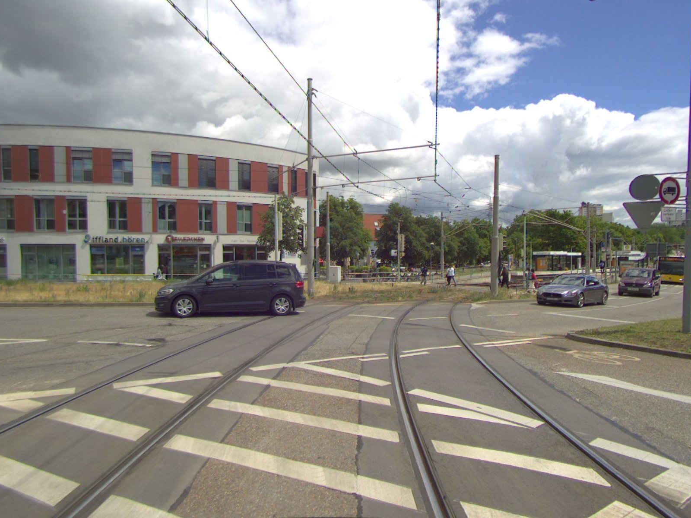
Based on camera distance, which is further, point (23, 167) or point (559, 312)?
point (23, 167)

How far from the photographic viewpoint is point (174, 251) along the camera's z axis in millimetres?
38045

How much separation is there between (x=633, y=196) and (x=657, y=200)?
0.70m

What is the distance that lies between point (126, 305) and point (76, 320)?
331 centimetres

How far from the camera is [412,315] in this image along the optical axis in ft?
45.1

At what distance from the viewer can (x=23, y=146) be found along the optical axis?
34.4 meters

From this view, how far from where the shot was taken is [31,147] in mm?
34441

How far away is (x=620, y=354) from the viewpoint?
8007mm

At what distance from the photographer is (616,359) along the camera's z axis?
7584 millimetres

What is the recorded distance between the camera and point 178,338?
868 cm

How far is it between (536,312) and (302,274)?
8796 mm

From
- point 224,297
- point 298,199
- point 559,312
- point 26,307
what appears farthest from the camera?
point 298,199

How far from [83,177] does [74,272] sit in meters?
7.71

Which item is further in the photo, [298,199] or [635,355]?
[298,199]

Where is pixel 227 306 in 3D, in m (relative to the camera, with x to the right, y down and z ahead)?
(-3.42, 1.31, 12.19)

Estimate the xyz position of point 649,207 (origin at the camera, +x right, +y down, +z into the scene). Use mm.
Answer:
(7133, -1157, 10257)

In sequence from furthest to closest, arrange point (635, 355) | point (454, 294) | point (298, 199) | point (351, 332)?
point (298, 199) > point (454, 294) > point (351, 332) > point (635, 355)

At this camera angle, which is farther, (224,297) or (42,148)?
(42,148)

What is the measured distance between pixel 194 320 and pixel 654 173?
39.4 ft

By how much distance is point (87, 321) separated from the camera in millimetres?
10876

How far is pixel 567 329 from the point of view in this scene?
11276 mm

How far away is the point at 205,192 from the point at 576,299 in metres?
31.5

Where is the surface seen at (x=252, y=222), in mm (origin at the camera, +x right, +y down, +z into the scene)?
(-9246, -3510, 41717)
